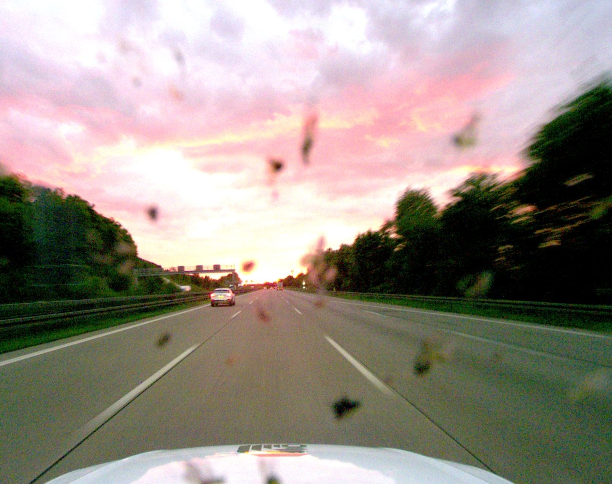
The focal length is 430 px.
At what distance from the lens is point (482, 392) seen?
610 cm

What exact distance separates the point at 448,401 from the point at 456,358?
11.6 feet

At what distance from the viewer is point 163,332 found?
14.5 metres

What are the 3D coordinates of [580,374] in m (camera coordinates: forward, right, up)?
(7.27, 4.46, -2.17)

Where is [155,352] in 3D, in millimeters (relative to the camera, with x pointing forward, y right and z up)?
(9973, -3735, -2685)

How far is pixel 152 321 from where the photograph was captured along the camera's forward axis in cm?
1960

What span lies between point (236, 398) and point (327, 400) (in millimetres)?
1278

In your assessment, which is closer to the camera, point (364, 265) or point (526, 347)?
point (526, 347)

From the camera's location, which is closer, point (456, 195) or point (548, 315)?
point (548, 315)

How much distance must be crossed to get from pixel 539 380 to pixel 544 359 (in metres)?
2.04

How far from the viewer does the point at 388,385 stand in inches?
253

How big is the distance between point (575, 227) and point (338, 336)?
1423cm

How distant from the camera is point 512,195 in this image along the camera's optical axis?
21291 mm

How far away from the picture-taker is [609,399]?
5.69 m

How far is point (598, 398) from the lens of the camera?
5.75 metres

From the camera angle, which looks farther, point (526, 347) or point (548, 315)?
point (548, 315)

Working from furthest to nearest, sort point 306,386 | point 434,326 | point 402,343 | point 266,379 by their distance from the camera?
1. point 434,326
2. point 402,343
3. point 266,379
4. point 306,386

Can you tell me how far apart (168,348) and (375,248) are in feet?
182

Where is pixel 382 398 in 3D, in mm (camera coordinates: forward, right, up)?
(5733, 1018, -2112)

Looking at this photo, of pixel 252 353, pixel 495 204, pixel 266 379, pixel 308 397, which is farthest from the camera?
pixel 495 204

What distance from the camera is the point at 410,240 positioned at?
134ft

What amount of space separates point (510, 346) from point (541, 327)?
17.5ft

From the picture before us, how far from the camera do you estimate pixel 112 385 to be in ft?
21.1
